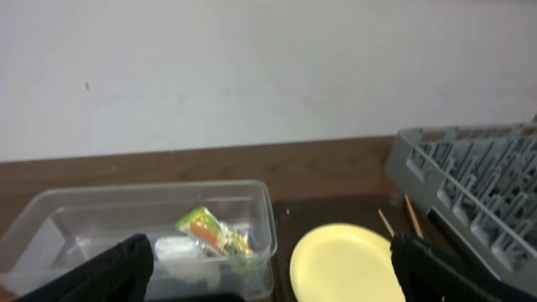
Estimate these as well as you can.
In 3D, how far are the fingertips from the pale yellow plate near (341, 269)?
My estimate: 36.1 centimeters.
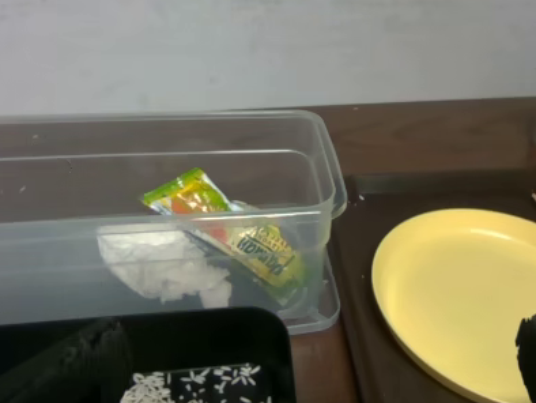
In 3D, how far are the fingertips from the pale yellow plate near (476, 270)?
My estimate: 28.2 centimeters.
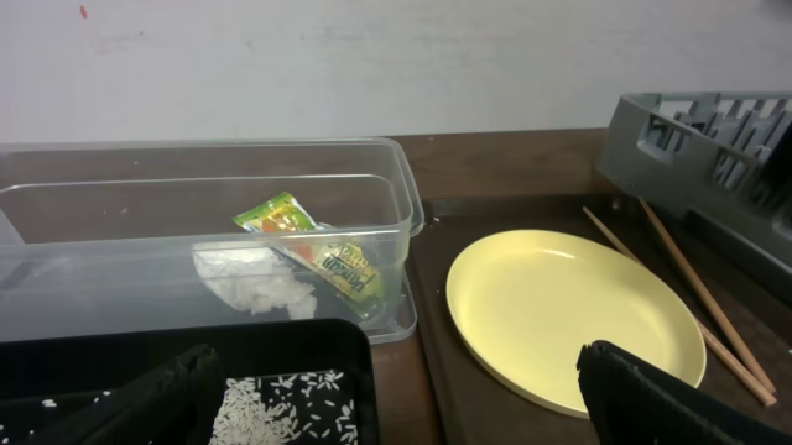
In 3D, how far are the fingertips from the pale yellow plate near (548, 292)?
My estimate: 27.4 centimeters.
